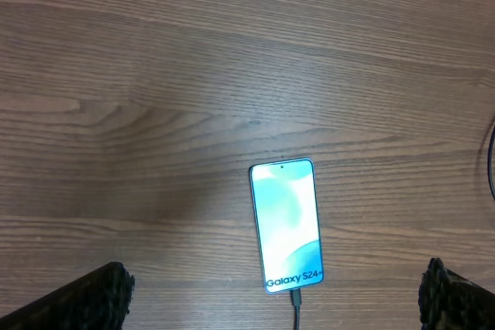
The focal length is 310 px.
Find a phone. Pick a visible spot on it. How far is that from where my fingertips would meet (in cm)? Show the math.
Where the fingertips would meet: pixel (275, 280), depth ≈ 9.5 cm
Phone: pixel (282, 179), depth ≈ 36.1 cm
Forward = object depth - fingertip depth = 36.1 - 9.5 = 26.6 cm
Right of the fingertips ≈ 0.5 cm
Down from the fingertips ≈ -2.4 cm
Distance = sqrt(forward^2 + right^2 + down^2) = sqrt(26.6^2 + 0.5^2 + (-2.4)^2) = 26.7 cm
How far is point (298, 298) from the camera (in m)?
0.387
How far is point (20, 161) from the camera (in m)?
0.311
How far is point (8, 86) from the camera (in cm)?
30.0
